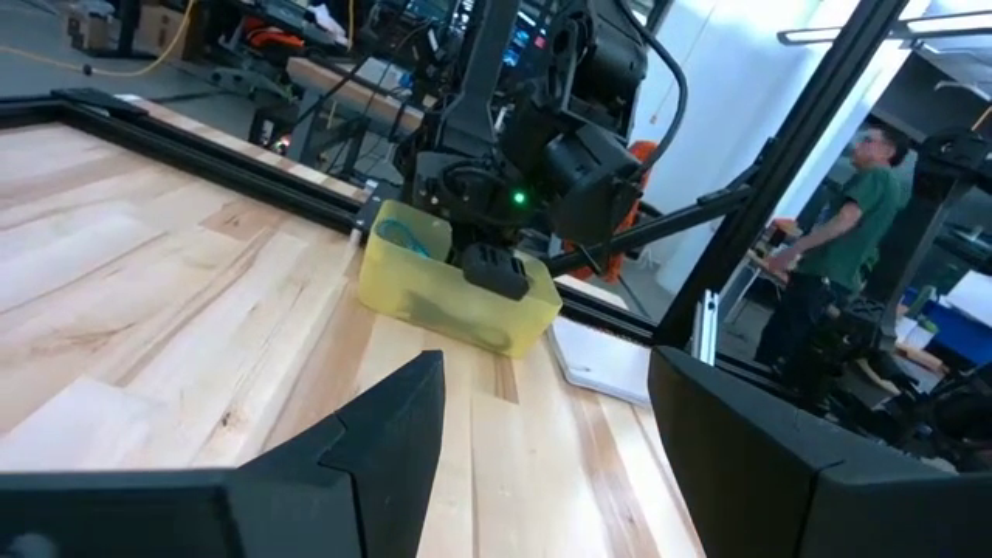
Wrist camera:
distance from camera to the yellow bin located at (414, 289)? Roughly is fine.
The yellow bin has a depth from the camera of 437 mm.
Is the yellow bin positioned to the left or right of the gripper in this frame?
Measured against the claw, the yellow bin lies left.
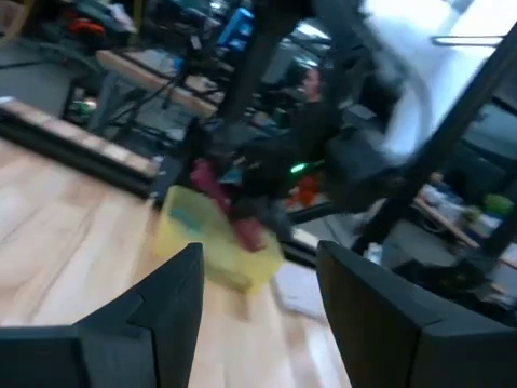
distance from camera to the yellow bin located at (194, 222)? Roughly is fine.
The yellow bin has a depth from the camera of 522 mm.
Is the yellow bin positioned to the left or right of the gripper in this frame?
Measured against the claw, the yellow bin lies left.
